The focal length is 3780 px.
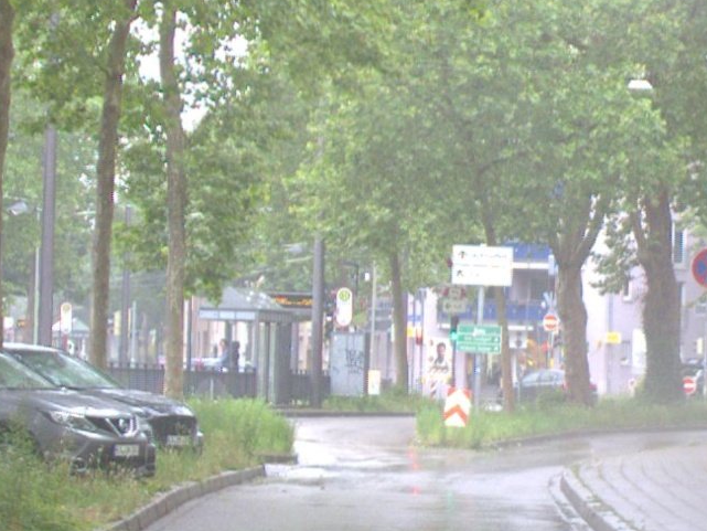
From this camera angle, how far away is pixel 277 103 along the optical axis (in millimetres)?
65383

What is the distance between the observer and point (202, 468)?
43.7m

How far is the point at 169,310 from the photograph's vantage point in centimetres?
5395

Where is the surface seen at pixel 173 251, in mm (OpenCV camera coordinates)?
(-3067, -241, 64685)

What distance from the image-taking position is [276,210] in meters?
65.2

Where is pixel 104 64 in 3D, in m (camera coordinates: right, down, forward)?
(-3.46, -2.77, 52.82)

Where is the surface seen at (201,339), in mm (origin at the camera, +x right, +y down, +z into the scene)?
(-2553, 1240, 63647)

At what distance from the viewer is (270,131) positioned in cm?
6459

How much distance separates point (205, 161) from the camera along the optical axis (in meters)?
63.7

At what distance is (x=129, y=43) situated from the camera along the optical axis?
55288mm

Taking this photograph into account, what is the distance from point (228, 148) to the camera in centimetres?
6417

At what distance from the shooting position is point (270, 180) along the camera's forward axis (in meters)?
63.9
